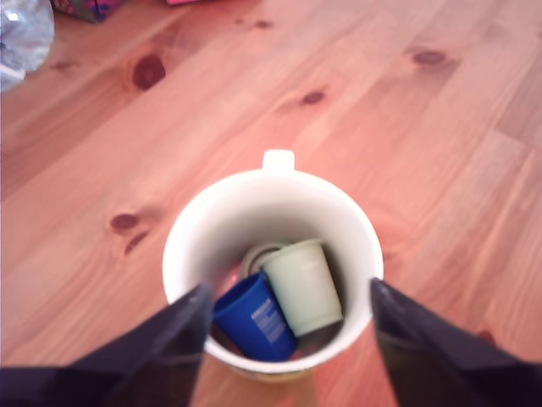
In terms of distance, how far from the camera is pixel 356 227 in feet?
0.501

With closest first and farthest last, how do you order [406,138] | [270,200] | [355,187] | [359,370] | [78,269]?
[270,200] → [359,370] → [78,269] → [355,187] → [406,138]

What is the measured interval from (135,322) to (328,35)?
0.895ft

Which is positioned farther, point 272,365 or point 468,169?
point 468,169

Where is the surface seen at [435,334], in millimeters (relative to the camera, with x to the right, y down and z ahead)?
(37, 29, 88)

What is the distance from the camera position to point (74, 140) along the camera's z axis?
27.2 cm

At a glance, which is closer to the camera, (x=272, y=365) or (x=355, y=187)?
(x=272, y=365)

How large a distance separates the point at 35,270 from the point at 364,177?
209 mm

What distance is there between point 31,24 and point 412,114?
0.966 feet

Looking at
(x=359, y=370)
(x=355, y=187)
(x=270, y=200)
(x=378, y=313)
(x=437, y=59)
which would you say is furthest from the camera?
(x=437, y=59)

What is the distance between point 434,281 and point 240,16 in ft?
0.906

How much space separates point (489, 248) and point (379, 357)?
0.096 metres

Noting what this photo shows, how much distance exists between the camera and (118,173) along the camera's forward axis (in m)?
0.257

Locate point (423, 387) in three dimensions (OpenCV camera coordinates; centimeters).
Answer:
(3.5, 4.2, 8.8)

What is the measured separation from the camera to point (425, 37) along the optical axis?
1.078ft

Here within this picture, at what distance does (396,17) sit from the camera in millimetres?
343

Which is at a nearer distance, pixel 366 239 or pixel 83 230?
pixel 366 239

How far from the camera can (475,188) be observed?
0.249m

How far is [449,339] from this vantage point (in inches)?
3.36

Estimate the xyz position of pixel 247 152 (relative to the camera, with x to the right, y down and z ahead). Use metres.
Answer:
(-0.018, -0.038, 0.266)

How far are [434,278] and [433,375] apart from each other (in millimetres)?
147

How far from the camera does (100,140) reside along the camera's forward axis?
0.272m

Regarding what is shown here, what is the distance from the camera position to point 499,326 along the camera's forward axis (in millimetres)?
205
